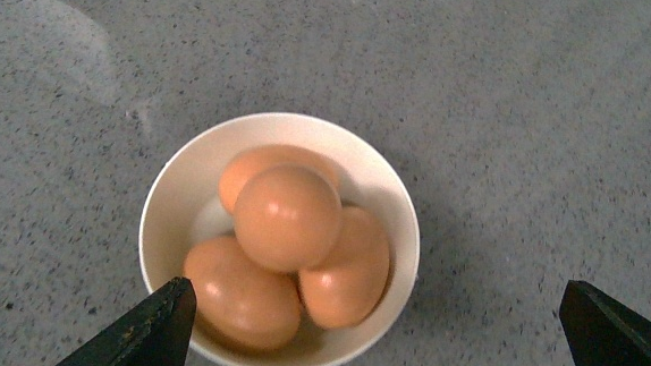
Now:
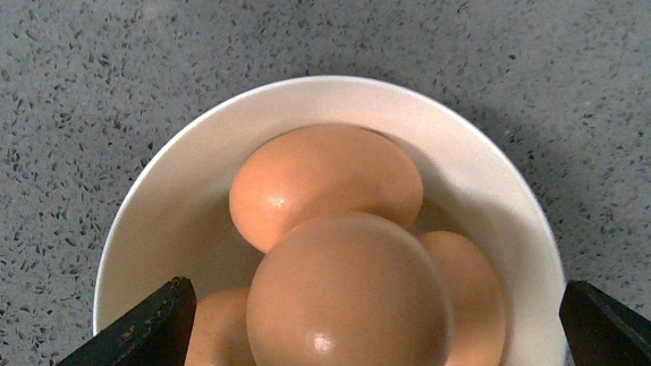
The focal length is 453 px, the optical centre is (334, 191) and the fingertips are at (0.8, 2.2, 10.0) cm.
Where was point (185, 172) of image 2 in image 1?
[189, 171]
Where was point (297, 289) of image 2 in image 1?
[259, 190]
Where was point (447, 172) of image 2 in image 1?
[355, 176]
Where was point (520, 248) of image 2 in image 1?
[396, 215]
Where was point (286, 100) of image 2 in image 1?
[254, 128]
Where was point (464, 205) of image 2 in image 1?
[365, 197]
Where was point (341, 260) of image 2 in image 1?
[282, 177]
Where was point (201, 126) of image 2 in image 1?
[200, 140]
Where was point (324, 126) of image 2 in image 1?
[278, 145]
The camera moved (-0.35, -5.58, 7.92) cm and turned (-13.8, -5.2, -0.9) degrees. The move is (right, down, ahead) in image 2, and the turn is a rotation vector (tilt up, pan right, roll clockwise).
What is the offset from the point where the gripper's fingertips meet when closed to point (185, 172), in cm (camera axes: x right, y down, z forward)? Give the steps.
Same point in image 1: (189, 171)
Lens distortion: small
With the camera's turn undone = (189, 171) rotated by (13.8, 5.2, 0.9) degrees = (230, 58)
Parallax in y = 58 - 172 = -114 px
Pixels from centre = 58 - 191 = -133 px
Depth = (focal length * move down - pixels from centre * move ahead) / parallax = (453 * (-5.58) - (-133) * 7.92) / (-114) = (-2527.74 - (-1053.36)) / (-114) = -1474.38 / (-114) = 12.9 cm
Right of the camera = (x - centre x) * depth / focal length = (185 - 334) * 12.9 / 453 = -4.2 cm
Down from the camera = (y - centre y) * depth / focal length = (172 - 191) * 12.9 / 453 = -0.5 cm
From the fingertips = (right, down, depth) - fingertips = (-4.2, -0.5, 12.9) - (0.8, 2.2, 10.0) = (-5.0, -2.7, 2.9) cm
Is that point where the fingertips would close? no
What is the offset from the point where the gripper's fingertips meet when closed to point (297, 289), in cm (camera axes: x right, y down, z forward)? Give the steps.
Same point in image 1: (259, 190)
Lens distortion: small
With the camera's turn undone = (259, 190) rotated by (13.8, 5.2, 0.9) degrees = (300, 78)
Parallax in y = 78 - 289 = -211 px
Pixels from centre = 78 - 191 = -113 px
Depth = (focal length * move down - pixels from centre * move ahead) / parallax = (453 * (-5.58) - (-113) * 7.92) / (-211) = (-2527.74 - (-894.96)) / (-211) = -1632.78 / (-211) = 7.7 cm
Right of the camera = (x - centre x) * depth / focal length = (297 - 334) * 7.7 / 453 = -0.6 cm
Down from the camera = (y - centre y) * depth / focal length = (289 - 191) * 7.7 / 453 = 1.7 cm
From the fingertips = (right, down, depth) - fingertips = (-0.6, 1.7, 7.7) - (0.8, 2.2, 10.0) = (-1.4, -0.5, -2.3) cm
Is that point where the fingertips would close? maybe
